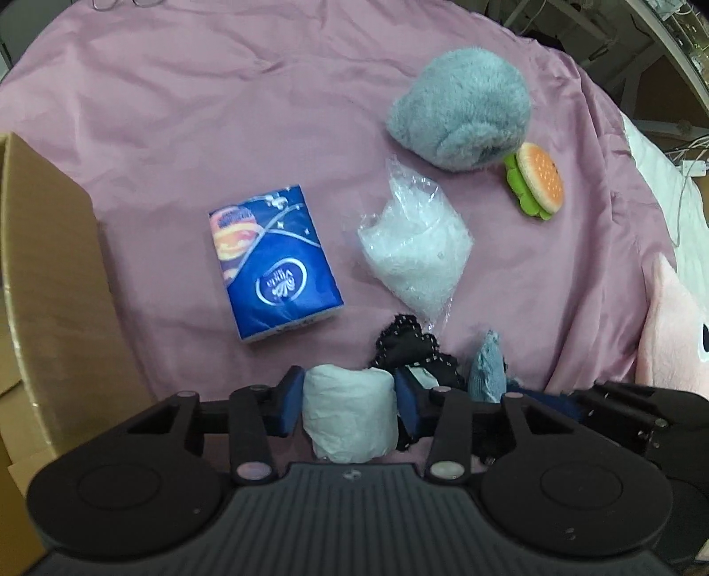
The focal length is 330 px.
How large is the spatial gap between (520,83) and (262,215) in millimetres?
175

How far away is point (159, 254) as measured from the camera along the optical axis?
163 mm

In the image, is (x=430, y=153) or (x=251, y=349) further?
(x=430, y=153)

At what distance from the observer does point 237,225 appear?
0.155 metres

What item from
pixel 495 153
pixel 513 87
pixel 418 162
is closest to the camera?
pixel 513 87

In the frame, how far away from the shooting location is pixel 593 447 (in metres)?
0.054

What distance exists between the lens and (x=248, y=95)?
0.654 feet

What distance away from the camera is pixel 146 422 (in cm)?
7.3

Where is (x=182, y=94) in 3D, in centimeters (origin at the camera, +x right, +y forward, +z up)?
(-12.5, 18.9, 15.0)

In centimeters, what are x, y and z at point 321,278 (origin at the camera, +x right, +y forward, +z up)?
(-1.4, 15.5, 0.8)

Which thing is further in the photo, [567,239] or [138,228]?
[567,239]

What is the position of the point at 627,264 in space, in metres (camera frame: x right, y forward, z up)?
(0.295, 0.259, 0.033)

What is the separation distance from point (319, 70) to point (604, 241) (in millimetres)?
276

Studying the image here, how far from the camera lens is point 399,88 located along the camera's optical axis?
0.229m

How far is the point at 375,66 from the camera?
0.755 feet

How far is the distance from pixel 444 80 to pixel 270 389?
0.611ft

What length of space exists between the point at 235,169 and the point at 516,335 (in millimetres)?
207

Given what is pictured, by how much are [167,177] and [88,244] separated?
72 mm

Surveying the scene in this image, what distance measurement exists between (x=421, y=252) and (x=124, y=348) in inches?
5.94

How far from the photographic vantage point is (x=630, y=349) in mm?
238

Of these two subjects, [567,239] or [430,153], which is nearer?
[430,153]

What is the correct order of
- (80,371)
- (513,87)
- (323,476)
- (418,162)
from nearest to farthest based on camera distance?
(323,476), (80,371), (513,87), (418,162)

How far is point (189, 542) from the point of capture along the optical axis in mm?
37
